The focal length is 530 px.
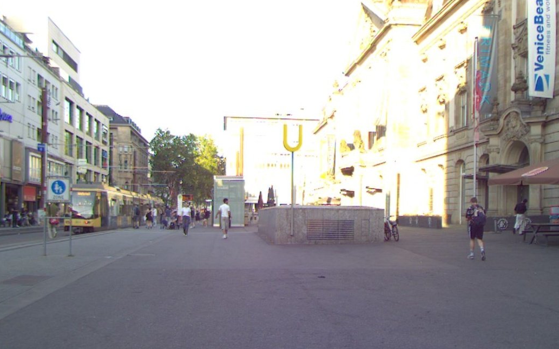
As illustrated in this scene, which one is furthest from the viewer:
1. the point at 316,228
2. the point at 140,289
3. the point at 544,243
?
the point at 316,228

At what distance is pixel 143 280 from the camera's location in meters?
9.85

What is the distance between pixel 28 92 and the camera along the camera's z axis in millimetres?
62752

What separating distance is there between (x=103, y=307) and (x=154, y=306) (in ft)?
2.37

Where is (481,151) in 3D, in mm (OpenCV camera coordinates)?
(13827, -1457, 36530)

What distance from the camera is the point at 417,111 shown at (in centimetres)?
4846

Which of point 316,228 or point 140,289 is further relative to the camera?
point 316,228

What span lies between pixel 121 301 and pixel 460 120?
121 feet

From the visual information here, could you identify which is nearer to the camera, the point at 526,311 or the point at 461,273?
the point at 526,311

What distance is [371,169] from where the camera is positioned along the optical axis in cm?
5365

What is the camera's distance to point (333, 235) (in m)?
20.8

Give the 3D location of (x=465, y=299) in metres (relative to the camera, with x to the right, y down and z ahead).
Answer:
(3.04, 1.96, 8.53)

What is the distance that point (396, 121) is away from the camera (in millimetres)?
49025

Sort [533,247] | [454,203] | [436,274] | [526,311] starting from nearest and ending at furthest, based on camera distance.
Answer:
[526,311], [436,274], [533,247], [454,203]

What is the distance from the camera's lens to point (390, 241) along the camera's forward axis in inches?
764

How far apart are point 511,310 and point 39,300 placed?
7.04m

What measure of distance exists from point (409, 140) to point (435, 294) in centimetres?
4143

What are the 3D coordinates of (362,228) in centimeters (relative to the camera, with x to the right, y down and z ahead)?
(332, 207, 2099)

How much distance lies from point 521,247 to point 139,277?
1300 centimetres

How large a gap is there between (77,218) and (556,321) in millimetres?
30907

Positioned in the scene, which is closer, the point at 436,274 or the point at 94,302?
the point at 94,302

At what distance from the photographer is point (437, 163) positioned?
1740 inches

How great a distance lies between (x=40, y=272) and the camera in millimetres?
10793
